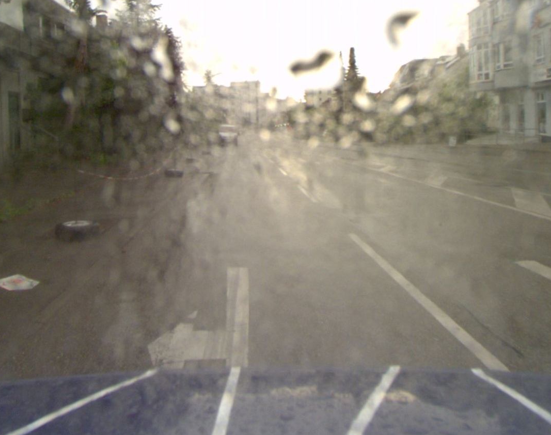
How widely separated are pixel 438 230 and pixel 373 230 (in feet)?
3.32

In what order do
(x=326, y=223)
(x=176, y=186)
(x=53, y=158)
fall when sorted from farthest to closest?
(x=53, y=158)
(x=176, y=186)
(x=326, y=223)

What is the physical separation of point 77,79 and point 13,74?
7.74 feet

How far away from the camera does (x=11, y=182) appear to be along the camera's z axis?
13.5 meters

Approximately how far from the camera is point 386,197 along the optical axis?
36.3ft

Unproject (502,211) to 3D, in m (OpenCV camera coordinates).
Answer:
(4.13, -0.18, 9.19)

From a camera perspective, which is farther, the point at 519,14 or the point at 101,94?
the point at 519,14

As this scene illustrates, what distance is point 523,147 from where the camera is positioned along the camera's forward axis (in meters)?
25.3

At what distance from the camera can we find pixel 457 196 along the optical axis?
1115 centimetres

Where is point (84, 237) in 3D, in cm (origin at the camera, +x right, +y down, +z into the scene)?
(-268, 25, 647)

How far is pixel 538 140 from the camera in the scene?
89.3 ft

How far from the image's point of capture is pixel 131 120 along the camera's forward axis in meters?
24.5

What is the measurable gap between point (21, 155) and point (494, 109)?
115ft

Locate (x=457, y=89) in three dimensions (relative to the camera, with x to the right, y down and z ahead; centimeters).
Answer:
(1443, -1042, 3772)

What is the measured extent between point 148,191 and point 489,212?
8.35 metres

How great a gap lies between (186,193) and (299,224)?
5108 mm

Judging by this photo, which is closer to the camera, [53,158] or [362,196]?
[362,196]

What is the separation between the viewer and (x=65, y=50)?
1737 centimetres

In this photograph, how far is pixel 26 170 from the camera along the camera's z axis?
47.6 feet

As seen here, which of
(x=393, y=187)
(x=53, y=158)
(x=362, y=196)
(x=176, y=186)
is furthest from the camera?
(x=53, y=158)

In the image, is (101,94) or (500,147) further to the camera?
(500,147)

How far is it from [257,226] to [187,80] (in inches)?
939

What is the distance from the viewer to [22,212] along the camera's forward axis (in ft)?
29.5
